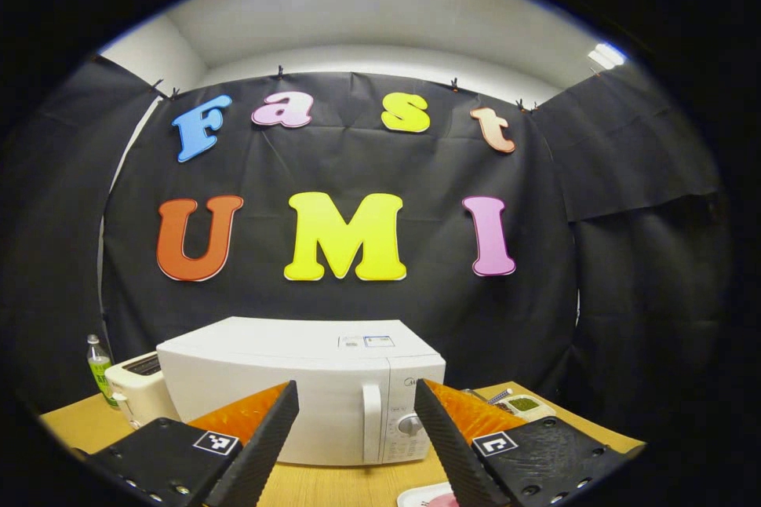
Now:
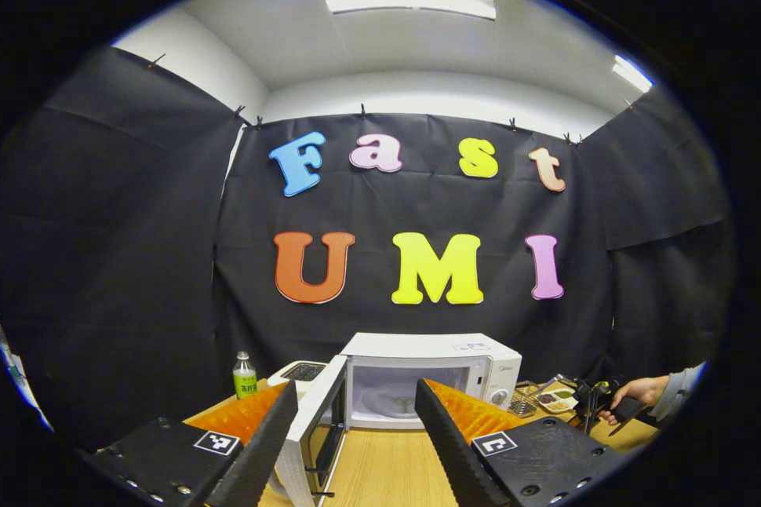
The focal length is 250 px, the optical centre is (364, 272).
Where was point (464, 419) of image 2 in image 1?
on the gripper
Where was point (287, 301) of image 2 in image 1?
[167, 280]
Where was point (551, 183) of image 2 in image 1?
[497, 143]
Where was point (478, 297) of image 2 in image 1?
[400, 272]
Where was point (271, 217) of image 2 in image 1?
[161, 186]
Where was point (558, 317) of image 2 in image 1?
[510, 300]
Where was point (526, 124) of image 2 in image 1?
[472, 87]
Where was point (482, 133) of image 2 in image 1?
[414, 90]
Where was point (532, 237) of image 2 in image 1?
[472, 199]
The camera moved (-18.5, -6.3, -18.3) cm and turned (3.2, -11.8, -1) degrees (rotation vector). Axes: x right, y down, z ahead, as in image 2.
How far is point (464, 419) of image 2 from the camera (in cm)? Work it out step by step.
Match in image 1: it moves with the camera, so can't triangulate
Estimated depth ≈ 9.3 cm
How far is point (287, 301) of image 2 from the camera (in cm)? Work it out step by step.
Match in image 1: (167, 280)
Lens distortion: too large to triangulate
Estimated depth ≈ 88.6 cm
